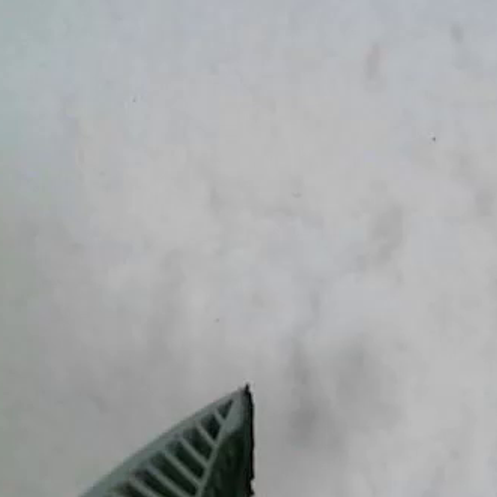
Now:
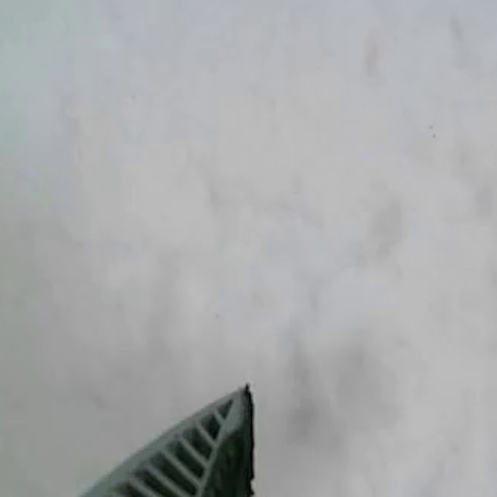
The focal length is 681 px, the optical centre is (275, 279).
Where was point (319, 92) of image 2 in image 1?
[323, 99]
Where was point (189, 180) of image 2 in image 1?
[195, 185]
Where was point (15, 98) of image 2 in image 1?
[24, 103]
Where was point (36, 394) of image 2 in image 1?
[42, 394]
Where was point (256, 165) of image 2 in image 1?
[260, 171]
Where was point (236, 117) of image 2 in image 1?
[241, 123]
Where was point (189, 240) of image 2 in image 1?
[194, 244]
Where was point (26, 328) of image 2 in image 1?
[32, 329]
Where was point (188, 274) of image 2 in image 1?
[193, 277]
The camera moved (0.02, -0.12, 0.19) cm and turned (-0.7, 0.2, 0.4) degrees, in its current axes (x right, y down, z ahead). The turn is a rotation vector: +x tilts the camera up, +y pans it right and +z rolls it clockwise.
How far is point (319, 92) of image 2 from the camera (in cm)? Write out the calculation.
In image 1: (323, 99)
Lens distortion: small
With the camera's turn undone = (323, 99) rotated by (0.7, -0.2, -0.4) degrees = (319, 90)
Disparity in y = 90 - 92 = -2 px, too small to triangulate
Depth by eye: about 16.6 cm
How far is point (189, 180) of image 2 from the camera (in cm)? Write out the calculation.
In image 1: (195, 185)
Lens distortion: small
With the camera's turn undone = (195, 185) rotated by (0.7, -0.2, -0.4) degrees = (192, 177)
Disparity in x = 192 - 189 = 3 px, too small to triangulate
Depth by eye: about 16.7 cm
